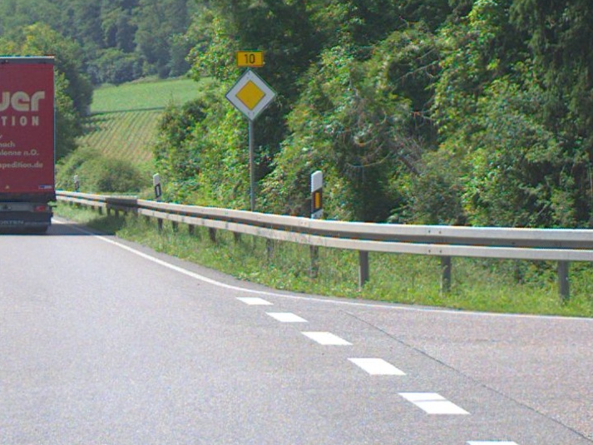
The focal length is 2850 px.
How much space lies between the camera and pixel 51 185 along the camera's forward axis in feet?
204

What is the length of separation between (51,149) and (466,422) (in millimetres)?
46987

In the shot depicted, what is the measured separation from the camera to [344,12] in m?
69.3

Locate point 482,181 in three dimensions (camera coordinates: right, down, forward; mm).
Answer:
(3197, -695, 49295)

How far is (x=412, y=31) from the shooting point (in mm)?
66573

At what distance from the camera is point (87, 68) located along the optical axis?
62461mm

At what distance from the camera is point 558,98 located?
42607 millimetres

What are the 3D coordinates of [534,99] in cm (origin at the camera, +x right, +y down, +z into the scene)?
(352, -181, 4247)

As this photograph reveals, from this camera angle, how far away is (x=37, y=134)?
62.4 meters

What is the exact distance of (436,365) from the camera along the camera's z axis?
66.1 ft

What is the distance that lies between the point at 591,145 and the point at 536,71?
2.89 meters

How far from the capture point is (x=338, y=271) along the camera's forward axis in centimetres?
3222

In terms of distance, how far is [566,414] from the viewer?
16.6 metres

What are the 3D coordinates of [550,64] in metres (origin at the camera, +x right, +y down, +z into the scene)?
(3.95, -2.46, 44.74)
